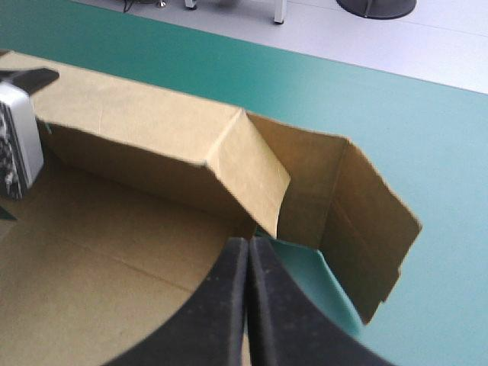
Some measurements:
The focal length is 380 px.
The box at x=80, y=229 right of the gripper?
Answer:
no
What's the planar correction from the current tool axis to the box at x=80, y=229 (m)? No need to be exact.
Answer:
left 0.20 meters / down 0.16 meters
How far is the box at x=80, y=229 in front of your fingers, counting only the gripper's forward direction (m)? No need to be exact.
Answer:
0.30 meters
